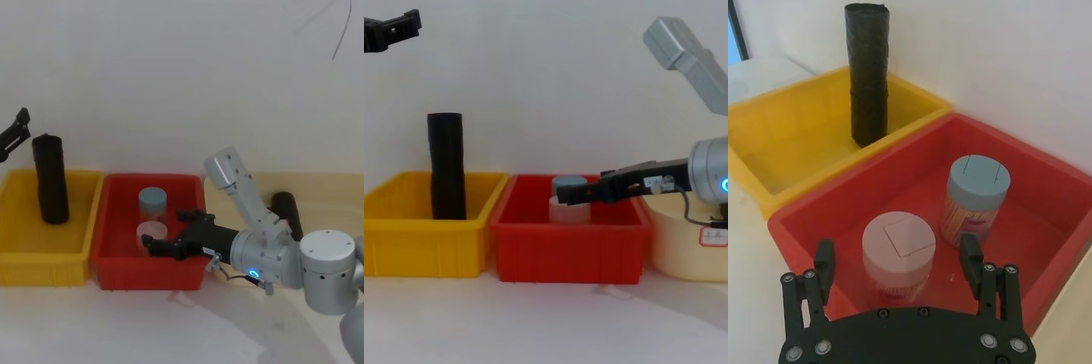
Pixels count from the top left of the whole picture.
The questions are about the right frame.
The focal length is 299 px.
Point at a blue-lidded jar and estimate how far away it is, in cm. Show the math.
Position in the image: (976, 197)
Edges: (946, 196), (1000, 207)
Span in the image = √((1000 − 946)² + (207 − 196)²) = 55 px
Physical span ≈ 4.4 cm
Distance = focal length × physical span / span in the image = 299 × 4.4 / 55 = 23.9 cm
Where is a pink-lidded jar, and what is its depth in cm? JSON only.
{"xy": [898, 246], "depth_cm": 19.5}
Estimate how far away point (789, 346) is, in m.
0.103
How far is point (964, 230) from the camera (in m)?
0.263
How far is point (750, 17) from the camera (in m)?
0.650
